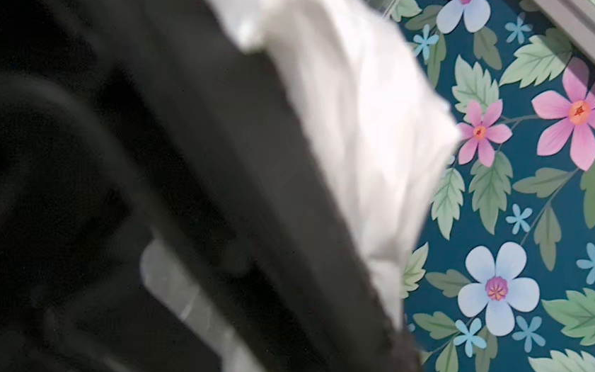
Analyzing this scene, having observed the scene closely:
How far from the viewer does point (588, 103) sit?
387mm

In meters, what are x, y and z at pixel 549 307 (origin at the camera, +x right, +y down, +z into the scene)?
(0.223, 0.098, 0.377)

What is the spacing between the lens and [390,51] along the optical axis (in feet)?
0.186

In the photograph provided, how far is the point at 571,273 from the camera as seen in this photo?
369 millimetres

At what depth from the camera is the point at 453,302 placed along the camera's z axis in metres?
0.454

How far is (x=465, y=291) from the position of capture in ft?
1.463

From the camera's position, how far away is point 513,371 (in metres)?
0.391

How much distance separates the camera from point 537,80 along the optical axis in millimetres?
430

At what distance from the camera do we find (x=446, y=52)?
1.711 ft

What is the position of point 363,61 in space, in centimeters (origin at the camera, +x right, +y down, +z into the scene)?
(0.8, -1.3, 5.5)

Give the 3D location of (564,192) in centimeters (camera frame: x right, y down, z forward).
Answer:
(23.8, 0.3, 38.8)

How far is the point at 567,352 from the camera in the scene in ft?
1.171
